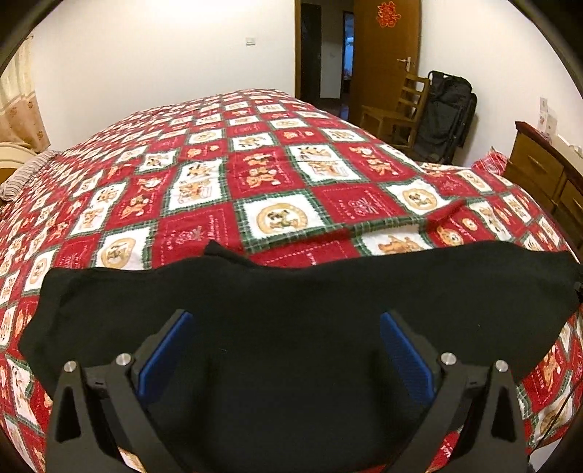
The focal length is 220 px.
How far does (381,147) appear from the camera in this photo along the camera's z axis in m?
0.37

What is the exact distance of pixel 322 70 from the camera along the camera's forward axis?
2.85 m

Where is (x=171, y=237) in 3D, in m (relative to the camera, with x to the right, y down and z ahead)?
(-0.118, -0.012, 0.212)

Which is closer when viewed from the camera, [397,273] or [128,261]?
[397,273]

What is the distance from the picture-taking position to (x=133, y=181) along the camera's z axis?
12.06 inches

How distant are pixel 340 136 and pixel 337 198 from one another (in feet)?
0.78

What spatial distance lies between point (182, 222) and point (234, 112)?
1.694 feet

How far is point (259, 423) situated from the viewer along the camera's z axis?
0.09m

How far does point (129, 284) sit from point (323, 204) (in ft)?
0.68

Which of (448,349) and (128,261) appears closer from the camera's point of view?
(448,349)

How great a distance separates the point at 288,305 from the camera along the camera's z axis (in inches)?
5.31

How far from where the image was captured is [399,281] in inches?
5.89

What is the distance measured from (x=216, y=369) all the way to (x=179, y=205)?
20.7cm

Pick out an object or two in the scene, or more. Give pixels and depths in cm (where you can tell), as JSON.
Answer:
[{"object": "brown door", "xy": [386, 50]}, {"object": "pillow", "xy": [22, 174]}, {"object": "wooden chair", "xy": [396, 112], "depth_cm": 150.3}, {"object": "wooden dresser", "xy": [547, 174]}, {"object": "black bag", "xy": [444, 116], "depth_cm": 109.1}]

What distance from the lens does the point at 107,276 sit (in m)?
0.16

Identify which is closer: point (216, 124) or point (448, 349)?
point (448, 349)

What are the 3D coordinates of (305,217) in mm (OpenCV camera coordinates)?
(20, -32, 225)

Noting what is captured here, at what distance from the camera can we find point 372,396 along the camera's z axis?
0.315 ft
